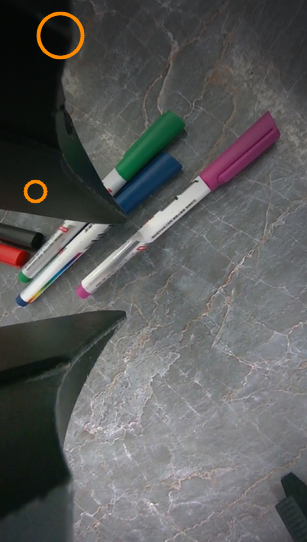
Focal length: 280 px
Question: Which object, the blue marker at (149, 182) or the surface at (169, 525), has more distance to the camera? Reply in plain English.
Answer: Out of the blue marker at (149, 182) and the surface at (169, 525), the one further from the camera is the surface at (169, 525).

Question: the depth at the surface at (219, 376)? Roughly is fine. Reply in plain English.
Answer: The surface at (219, 376) lies at roughly 16 centimeters from the camera.

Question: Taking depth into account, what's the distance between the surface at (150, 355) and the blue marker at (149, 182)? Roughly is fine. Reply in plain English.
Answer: Measured in 3D, the distance from the surface at (150, 355) to the blue marker at (149, 182) is 10 centimeters.

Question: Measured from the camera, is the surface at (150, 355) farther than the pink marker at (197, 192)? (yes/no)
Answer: Yes

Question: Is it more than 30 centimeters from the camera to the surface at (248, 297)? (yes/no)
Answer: No

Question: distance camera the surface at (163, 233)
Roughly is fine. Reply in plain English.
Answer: Judging by eye, the surface at (163, 233) is 16 centimeters from the camera.

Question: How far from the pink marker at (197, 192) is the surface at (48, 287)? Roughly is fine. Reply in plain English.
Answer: Going straight from the surface at (48, 287) to the pink marker at (197, 192) covers 12 centimeters.

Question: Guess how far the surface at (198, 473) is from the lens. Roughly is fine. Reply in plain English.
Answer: The surface at (198, 473) appears at a camera distance of 17 centimeters.

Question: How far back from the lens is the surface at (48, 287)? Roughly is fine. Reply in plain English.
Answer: The z-distance from the camera to the surface at (48, 287) is 19 centimeters.

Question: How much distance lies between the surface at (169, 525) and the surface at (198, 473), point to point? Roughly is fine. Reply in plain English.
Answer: distance from the surface at (169, 525) to the surface at (198, 473) is roughly 5 centimeters

